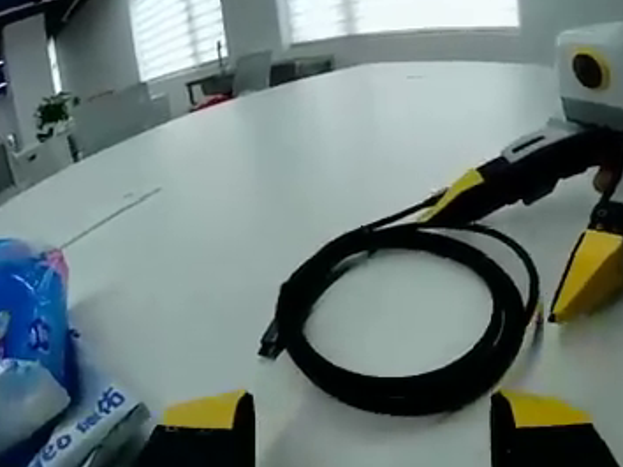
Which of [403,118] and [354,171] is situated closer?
[354,171]

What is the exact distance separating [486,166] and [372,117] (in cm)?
39.6

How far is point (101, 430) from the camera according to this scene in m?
0.120

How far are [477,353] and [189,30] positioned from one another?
407.2 centimetres

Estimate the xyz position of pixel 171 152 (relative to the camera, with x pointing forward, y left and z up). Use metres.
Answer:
(0.639, 0.260, 0.143)

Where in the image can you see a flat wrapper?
(64,455)

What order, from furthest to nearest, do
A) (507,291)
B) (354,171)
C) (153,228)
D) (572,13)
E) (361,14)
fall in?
(361,14), (572,13), (354,171), (153,228), (507,291)

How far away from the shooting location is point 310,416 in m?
0.141

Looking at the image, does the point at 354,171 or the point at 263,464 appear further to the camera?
the point at 354,171

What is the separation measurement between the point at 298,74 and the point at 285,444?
7.799 feet

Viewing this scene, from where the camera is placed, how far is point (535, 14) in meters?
1.478

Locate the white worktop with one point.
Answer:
[266, 184]

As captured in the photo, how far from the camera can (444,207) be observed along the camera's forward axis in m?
0.233

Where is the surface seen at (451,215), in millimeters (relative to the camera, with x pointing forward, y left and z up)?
(234, -92, 11)

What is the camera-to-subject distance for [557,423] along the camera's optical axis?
0.232 ft

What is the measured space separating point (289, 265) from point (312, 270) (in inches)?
1.33

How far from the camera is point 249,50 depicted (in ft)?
9.468

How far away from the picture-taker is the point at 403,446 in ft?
0.391

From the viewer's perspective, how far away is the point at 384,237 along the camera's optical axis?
0.756 feet
